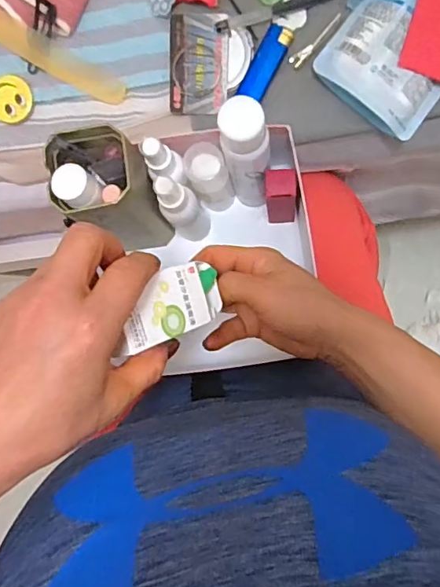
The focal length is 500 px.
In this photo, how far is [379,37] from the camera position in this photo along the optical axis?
1.385ft

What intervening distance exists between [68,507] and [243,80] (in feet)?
1.252

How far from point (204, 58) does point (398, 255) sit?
567 mm

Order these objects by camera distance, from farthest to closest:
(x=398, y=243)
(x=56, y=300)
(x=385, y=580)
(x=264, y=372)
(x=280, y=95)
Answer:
(x=398, y=243)
(x=280, y=95)
(x=264, y=372)
(x=56, y=300)
(x=385, y=580)

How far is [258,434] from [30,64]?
420mm

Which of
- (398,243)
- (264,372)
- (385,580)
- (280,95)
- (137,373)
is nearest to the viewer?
(385,580)

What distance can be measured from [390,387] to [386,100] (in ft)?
0.825

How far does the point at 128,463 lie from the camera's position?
10.94 inches

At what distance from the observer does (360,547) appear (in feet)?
0.690

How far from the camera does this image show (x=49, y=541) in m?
0.255

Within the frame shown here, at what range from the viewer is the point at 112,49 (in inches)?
19.24

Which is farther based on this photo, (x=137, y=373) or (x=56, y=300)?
(x=137, y=373)

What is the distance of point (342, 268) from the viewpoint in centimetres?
52.8

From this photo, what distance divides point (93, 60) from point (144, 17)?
62mm

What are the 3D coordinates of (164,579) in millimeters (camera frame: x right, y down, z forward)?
(-23, 128, 215)

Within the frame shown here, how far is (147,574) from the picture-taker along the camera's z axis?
21.9cm

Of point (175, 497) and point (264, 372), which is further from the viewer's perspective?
point (264, 372)

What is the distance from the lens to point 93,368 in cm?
24.6

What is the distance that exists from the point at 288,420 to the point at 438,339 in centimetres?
71.4

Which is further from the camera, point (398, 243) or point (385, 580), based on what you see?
point (398, 243)

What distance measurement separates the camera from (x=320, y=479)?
0.791ft

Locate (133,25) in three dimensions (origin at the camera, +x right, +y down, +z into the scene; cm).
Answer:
(-7.6, -24.5, 48.3)

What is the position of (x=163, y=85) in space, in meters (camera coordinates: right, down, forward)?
(-0.049, -0.192, 0.482)
